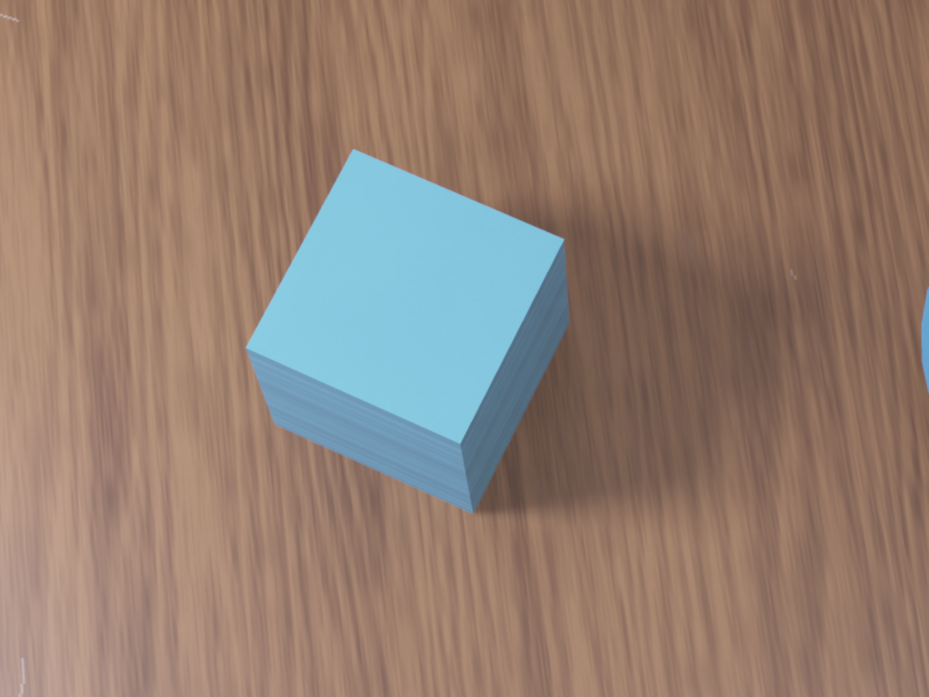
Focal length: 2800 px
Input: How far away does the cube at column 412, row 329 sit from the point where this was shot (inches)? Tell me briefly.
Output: 23.0 inches, roughly.
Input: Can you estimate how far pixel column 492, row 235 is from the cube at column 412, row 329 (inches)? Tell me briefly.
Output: roughly 1.1 inches
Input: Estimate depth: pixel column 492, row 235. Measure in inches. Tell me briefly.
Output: 23.3 inches or so.
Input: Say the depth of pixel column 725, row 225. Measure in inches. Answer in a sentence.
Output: Pixel column 725, row 225 sits about 25.3 inches away.
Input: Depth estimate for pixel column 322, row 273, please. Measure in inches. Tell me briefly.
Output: Maybe 23.2 inches.
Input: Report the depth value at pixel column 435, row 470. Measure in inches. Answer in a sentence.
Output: The camera is 23.8 inches from pixel column 435, row 470.
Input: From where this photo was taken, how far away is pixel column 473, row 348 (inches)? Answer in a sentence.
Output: The depth is 22.9 inches.
